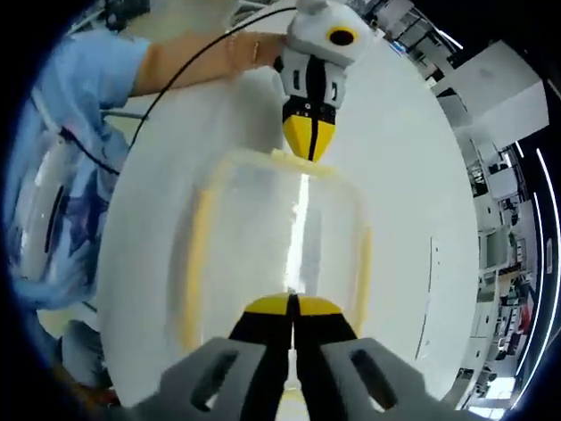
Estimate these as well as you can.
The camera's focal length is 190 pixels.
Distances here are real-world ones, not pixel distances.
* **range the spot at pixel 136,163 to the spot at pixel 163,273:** 13.5 cm.
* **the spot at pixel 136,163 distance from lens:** 17.6 cm.
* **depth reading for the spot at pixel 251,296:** 18.2 cm.
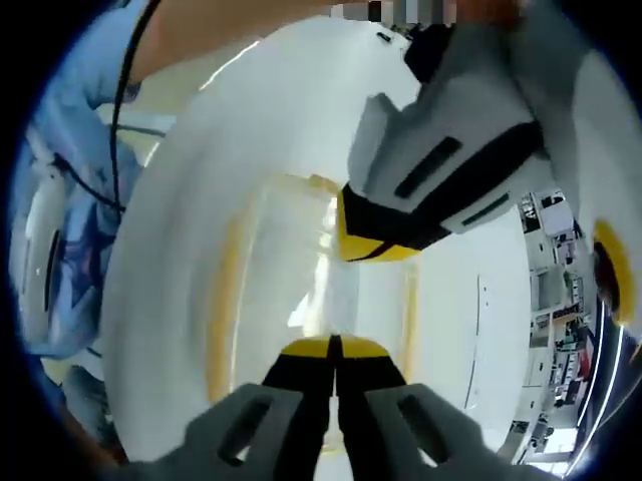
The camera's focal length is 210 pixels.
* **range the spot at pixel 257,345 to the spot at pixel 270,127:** 25.4 cm.
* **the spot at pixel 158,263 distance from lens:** 14.6 cm.
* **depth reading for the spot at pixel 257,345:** 17.0 cm.
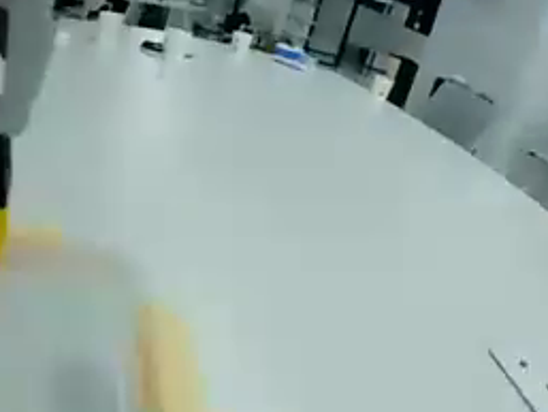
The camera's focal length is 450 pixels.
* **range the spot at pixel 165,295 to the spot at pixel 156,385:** 8.0 cm.
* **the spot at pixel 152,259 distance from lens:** 32.3 cm.
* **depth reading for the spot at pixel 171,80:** 89.1 cm.
